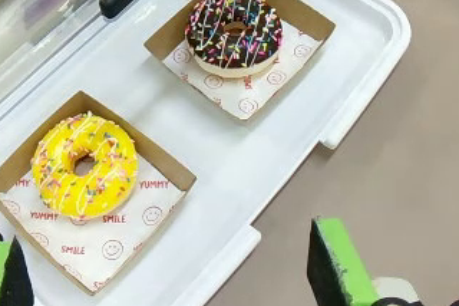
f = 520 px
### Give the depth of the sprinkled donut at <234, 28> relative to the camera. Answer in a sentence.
The photo places the sprinkled donut at <234, 28> at a depth of 48.7 cm.

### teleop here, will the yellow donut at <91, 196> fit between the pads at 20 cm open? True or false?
True

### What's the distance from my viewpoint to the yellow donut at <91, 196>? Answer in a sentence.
From the viewpoint of this photo, the yellow donut at <91, 196> is 42.2 cm away.

